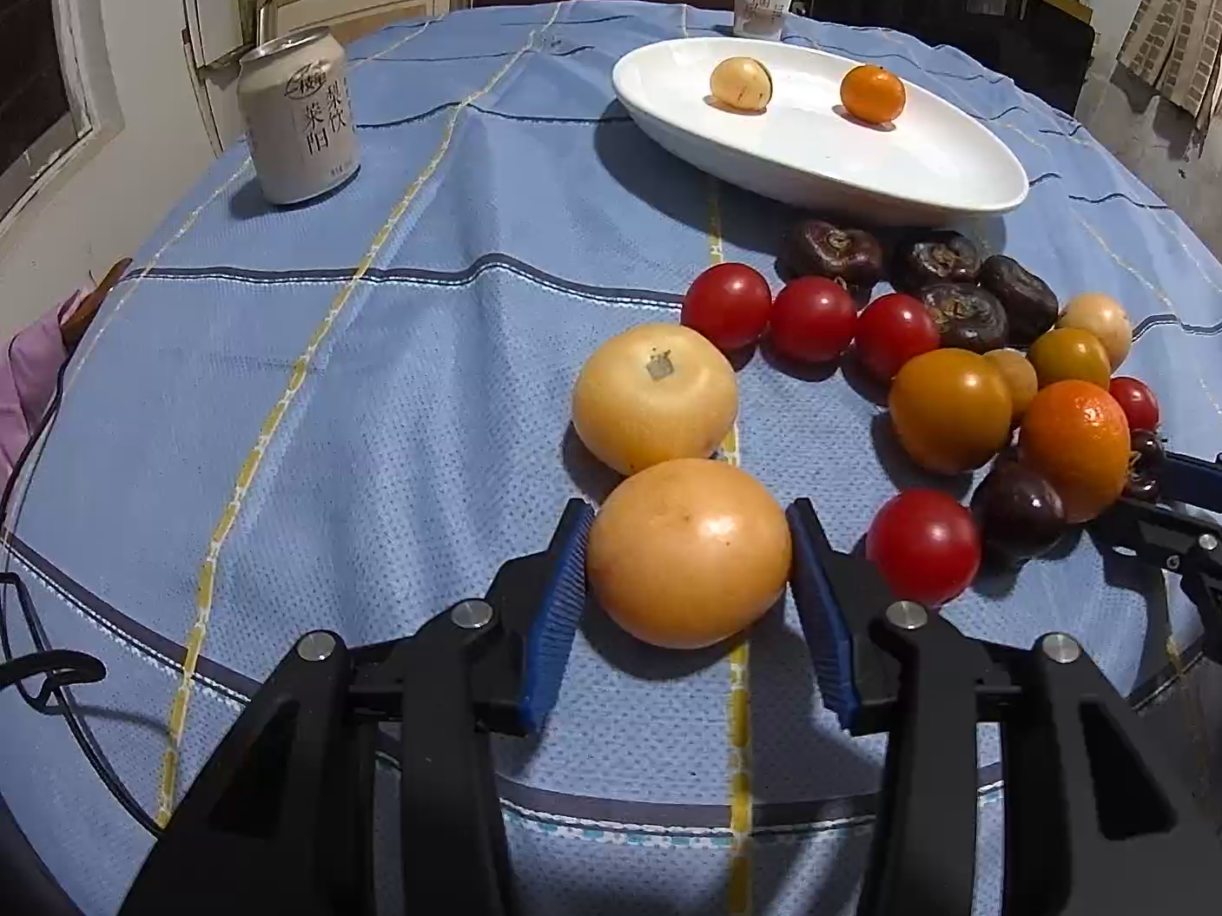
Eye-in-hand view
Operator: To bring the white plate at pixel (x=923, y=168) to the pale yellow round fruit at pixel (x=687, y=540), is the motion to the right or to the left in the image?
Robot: Left.
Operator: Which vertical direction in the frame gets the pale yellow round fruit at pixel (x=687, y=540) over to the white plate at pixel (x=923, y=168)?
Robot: Up.
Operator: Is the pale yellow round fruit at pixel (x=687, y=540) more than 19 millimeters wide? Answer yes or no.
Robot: Yes.
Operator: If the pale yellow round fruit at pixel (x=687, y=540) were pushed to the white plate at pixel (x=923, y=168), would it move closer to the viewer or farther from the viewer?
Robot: Farther.
